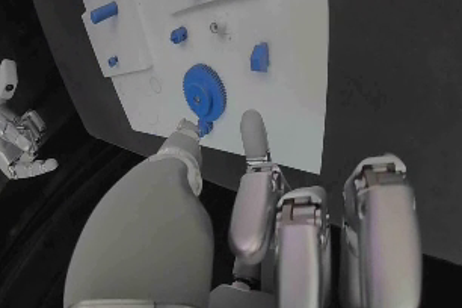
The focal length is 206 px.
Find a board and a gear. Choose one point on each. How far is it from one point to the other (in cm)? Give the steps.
Board: pixel (276, 5), depth ≈ 14.9 cm
Gear: pixel (204, 92), depth ≈ 21.9 cm
Offset in the image plane ≈ 8.0 cm
Depth offset = 21.9 - 14.9 = 7.0 cm
Straight-line distance = √(offset in the image plane² + depth offset²) = √(8.0² + 7.0²) = 10.6 cm
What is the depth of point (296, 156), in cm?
22.5
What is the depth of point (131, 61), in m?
0.265
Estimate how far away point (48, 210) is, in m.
0.808
